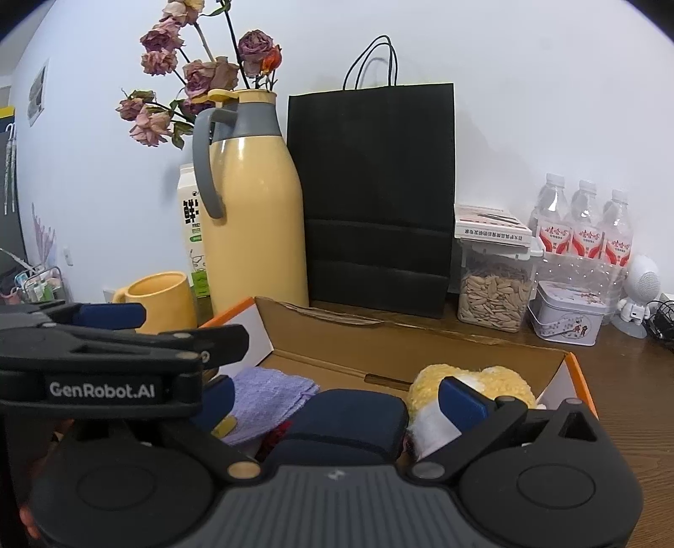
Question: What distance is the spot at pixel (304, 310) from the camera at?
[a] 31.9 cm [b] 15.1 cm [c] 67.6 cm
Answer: [a] 31.9 cm

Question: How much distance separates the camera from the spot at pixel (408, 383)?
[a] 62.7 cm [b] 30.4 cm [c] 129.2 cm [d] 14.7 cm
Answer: [b] 30.4 cm

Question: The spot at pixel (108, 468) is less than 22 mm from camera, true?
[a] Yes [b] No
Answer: [b] No

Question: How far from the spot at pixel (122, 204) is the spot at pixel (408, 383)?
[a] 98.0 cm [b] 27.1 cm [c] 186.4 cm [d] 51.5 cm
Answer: [a] 98.0 cm

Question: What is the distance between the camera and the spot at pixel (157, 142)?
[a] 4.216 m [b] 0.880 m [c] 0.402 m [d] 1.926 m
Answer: [c] 0.402 m

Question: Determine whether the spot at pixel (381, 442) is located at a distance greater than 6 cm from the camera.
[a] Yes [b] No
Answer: [a] Yes

